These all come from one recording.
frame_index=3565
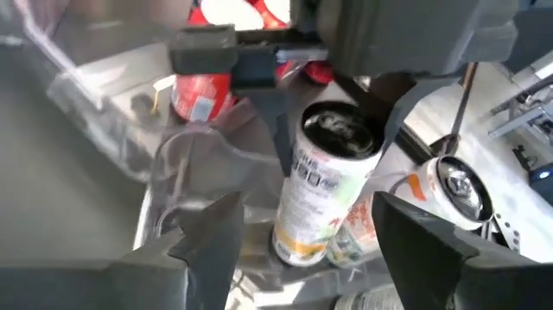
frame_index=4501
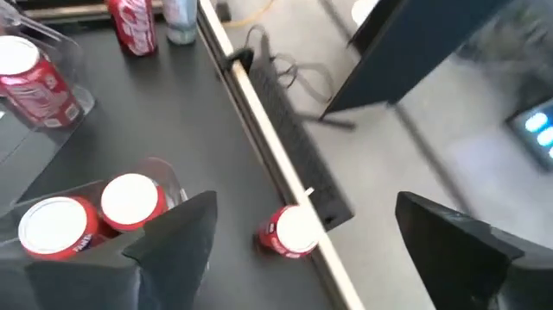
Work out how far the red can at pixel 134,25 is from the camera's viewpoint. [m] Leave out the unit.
0.442
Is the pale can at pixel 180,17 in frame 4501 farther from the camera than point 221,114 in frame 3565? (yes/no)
Yes
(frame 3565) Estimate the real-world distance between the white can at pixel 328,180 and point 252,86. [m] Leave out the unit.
0.073
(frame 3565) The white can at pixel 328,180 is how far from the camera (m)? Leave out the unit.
0.172
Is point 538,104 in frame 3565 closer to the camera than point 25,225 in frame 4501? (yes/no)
No
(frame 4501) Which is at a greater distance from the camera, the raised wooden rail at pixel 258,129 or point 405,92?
point 405,92
